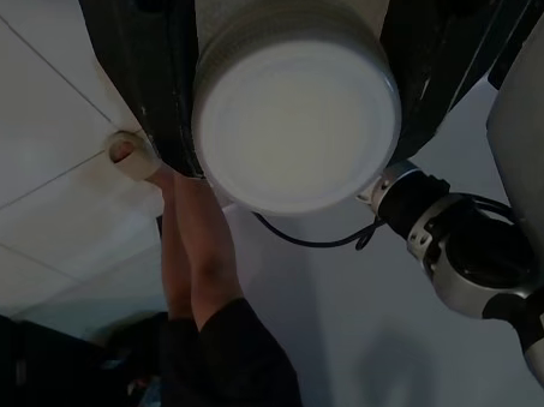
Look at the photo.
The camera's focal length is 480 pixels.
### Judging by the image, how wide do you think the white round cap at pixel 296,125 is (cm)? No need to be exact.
Approximately 3 cm.

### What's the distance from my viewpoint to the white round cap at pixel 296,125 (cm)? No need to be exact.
Approximately 8 cm.

